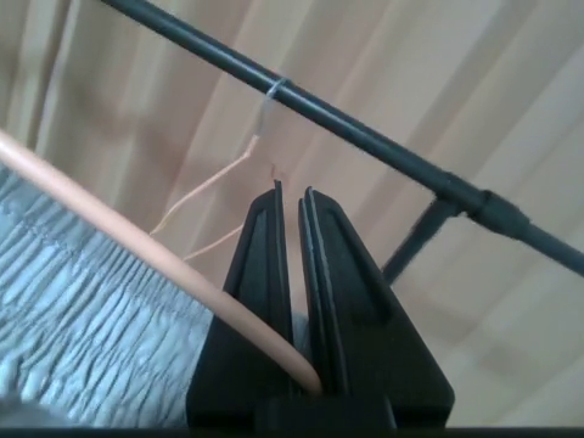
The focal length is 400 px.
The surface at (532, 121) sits 64 centimetres from the camera.
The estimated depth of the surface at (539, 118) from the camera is 64 centimetres.
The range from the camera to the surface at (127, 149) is 70 centimetres.
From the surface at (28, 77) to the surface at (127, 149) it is 20 centimetres.
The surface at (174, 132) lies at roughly 68 centimetres from the camera.
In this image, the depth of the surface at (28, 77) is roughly 64 centimetres.
